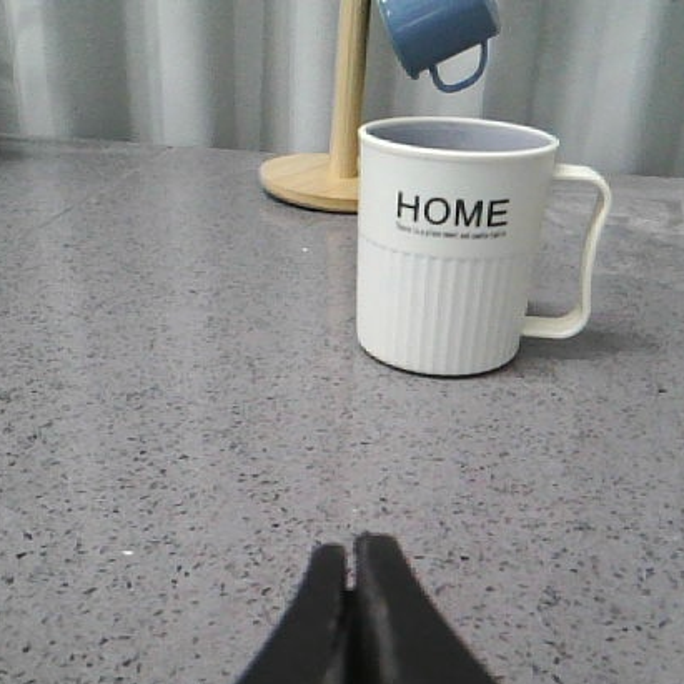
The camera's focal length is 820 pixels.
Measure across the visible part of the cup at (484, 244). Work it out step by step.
Actual size ≈ 11.6 cm
Endpoints: (484, 120), (484, 373)
Apparent size = 373 − 120 = 253 px
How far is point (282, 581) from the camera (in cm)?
23.4
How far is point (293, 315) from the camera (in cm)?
41.2
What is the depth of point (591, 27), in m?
0.709
